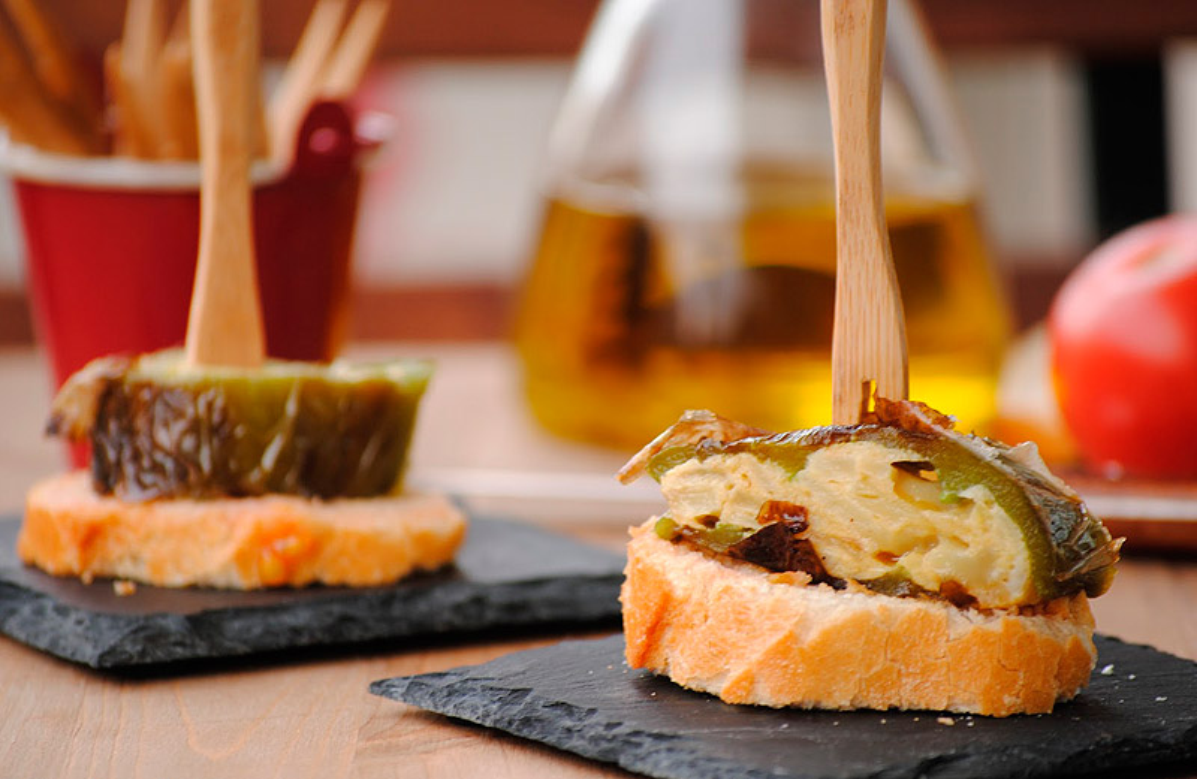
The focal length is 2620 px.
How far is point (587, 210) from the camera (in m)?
0.532
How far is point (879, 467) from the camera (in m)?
0.336
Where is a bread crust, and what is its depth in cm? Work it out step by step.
Pixel: (841, 642)
Endpoints: (626, 610), (1088, 673)
Size in pixels = √((1088 - 626)² + (673 - 610)²) = 466 px
Actual size ≈ 6.0 cm
Depth = focal length · actual size / size in pixels = 2620 · 6.0 / 466 = 33.7 cm
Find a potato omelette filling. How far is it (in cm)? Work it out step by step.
Pixel: (880, 506)
Endpoints: (629, 465), (1118, 546)
Size in pixels = √((1118 - 629)² + (546 - 465)²) = 496 px
Actual size ≈ 6.4 cm
Depth = focal length · actual size / size in pixels = 2620 · 6.4 / 496 = 33.8 cm
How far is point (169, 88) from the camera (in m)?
0.473
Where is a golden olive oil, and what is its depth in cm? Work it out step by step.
Pixel: (741, 307)
Endpoints: (516, 325), (1001, 298)
Size in pixels = √((1001 - 516)² + (325 - 298)²) = 486 px
Actual size ≈ 9.6 cm
Depth = focal length · actual size / size in pixels = 2620 · 9.6 / 486 = 51.8 cm
